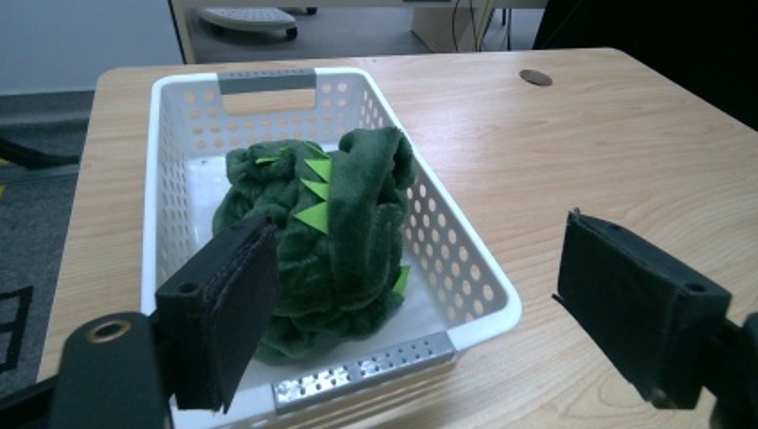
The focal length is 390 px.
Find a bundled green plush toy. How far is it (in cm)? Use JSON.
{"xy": [329, 195], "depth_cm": 19.1}
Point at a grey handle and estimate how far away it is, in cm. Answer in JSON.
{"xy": [240, 83], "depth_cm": 31.4}
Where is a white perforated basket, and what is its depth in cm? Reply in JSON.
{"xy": [462, 306], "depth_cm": 24.2}
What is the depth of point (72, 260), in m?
0.263
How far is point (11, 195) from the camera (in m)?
1.018
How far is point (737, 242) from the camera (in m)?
0.367
